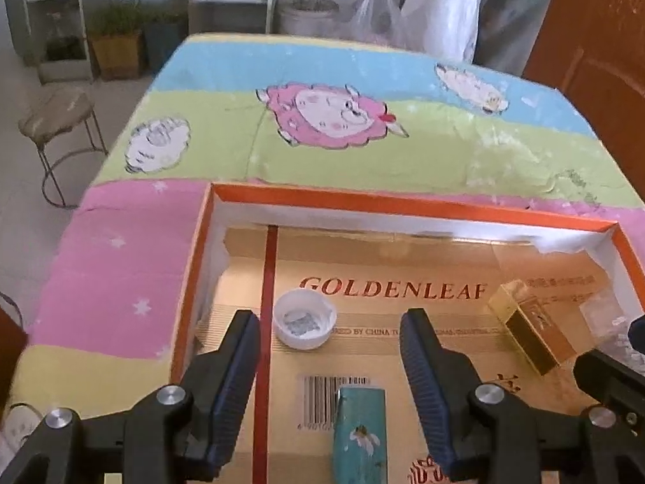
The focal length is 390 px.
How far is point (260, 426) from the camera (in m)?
0.154
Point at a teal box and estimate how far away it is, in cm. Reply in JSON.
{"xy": [361, 471], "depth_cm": 13.8}
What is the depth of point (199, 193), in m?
0.250
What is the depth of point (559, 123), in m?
0.426
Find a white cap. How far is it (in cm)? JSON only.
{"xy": [305, 320], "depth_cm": 18.4}
